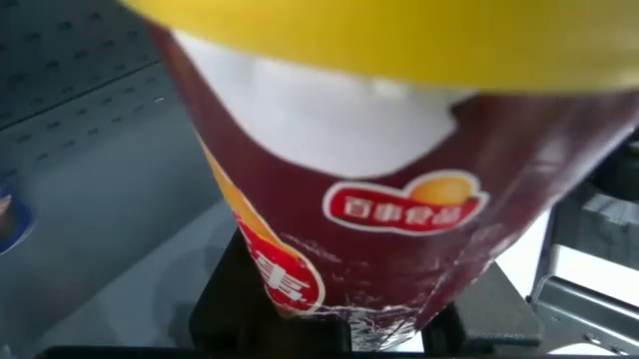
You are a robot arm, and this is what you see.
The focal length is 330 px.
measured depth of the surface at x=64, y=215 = 24 cm
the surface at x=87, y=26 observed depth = 23 cm
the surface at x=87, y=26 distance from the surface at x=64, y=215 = 14 cm
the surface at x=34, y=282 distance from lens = 21 cm
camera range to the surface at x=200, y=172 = 28 cm
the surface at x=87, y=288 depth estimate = 21 cm
